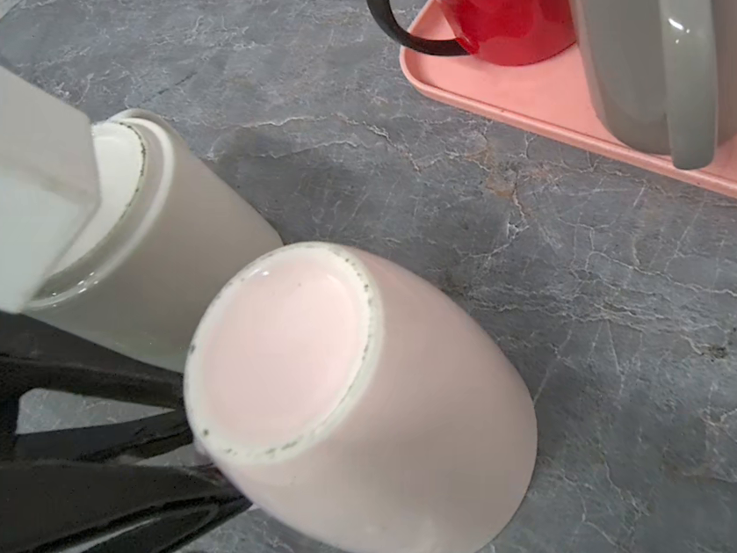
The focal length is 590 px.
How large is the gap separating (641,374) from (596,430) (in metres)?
0.026

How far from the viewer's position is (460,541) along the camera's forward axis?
0.627 ft

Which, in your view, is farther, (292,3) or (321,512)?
(292,3)

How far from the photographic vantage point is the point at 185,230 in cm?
25.0

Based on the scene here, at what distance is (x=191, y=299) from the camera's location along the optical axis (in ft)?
0.853

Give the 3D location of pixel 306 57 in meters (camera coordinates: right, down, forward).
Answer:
(-0.034, -0.125, 0.372)

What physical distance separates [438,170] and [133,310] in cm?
14.0

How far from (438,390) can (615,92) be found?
0.139m

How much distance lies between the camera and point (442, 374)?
0.508 ft

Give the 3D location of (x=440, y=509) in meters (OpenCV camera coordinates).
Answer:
(0.022, 0.061, 0.169)

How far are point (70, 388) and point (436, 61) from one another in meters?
0.221

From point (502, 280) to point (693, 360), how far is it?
8.2 cm

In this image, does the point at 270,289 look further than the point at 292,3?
No

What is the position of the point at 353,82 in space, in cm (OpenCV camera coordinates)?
(-0.6, -10.4, 34.4)

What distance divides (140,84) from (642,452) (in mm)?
384

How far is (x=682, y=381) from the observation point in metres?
0.197

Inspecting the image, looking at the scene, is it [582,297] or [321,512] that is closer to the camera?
[321,512]

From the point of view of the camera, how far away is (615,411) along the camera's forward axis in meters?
0.204

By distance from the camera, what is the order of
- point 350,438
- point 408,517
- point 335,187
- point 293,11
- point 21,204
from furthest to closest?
1. point 293,11
2. point 335,187
3. point 408,517
4. point 350,438
5. point 21,204

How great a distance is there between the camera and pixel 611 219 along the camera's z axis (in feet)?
0.771

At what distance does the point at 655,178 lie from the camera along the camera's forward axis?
0.233 metres

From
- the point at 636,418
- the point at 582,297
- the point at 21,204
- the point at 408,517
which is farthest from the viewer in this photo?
the point at 582,297

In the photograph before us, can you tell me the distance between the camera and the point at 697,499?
0.180 meters
